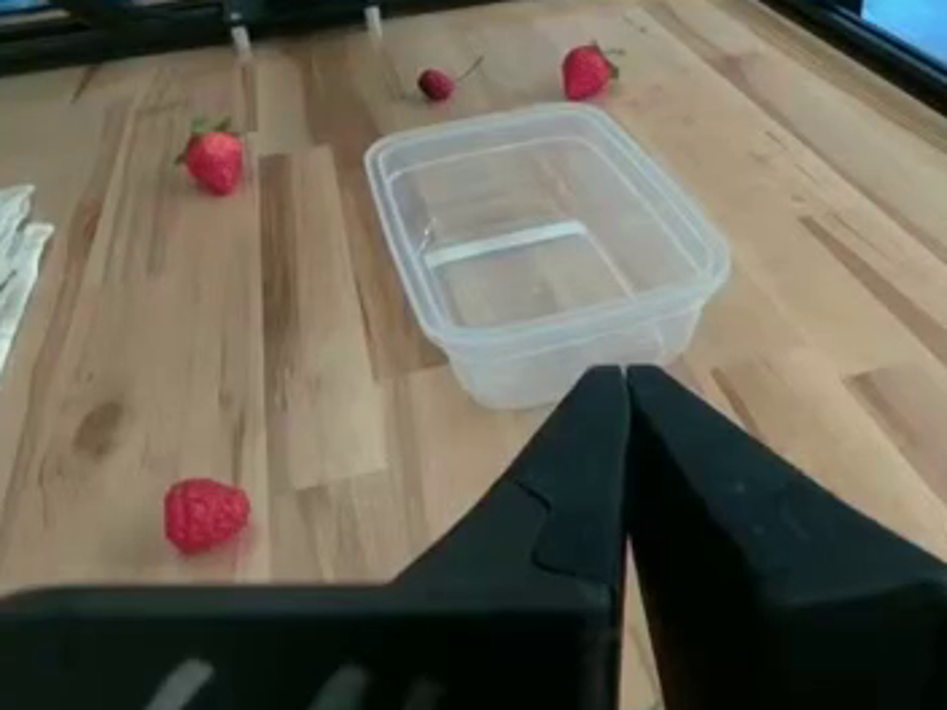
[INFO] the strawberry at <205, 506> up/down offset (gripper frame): down by 13 cm
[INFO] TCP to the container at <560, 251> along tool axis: 31 cm
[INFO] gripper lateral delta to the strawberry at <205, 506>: left by 13 cm
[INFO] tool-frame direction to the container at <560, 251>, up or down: down
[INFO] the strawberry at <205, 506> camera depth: 29 cm
